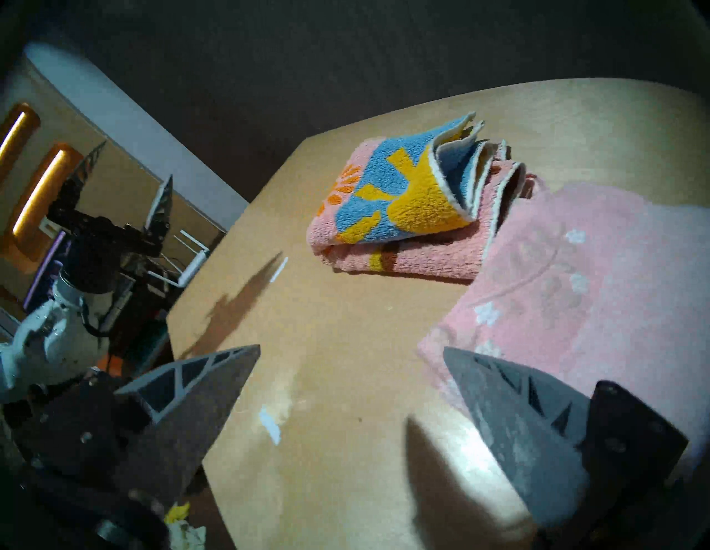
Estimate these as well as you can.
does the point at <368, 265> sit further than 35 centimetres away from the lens no
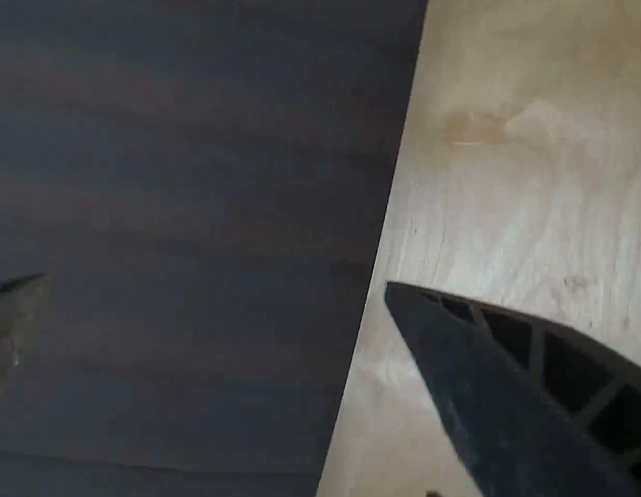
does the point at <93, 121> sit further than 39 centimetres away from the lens yes
